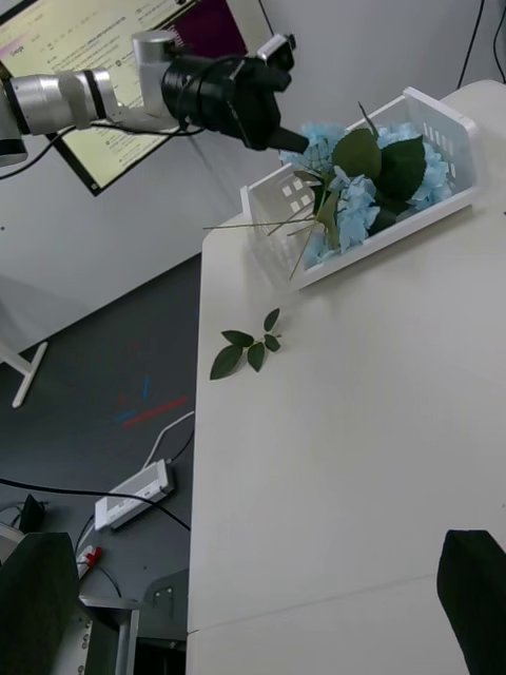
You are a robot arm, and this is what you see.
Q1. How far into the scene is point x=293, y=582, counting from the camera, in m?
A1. 0.426 m

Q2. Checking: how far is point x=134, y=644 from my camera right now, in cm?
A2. 64.5 cm

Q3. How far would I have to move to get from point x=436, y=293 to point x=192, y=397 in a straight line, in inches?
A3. 60.2 in

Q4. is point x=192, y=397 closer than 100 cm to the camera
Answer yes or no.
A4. no

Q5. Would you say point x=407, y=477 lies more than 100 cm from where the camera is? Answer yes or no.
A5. no

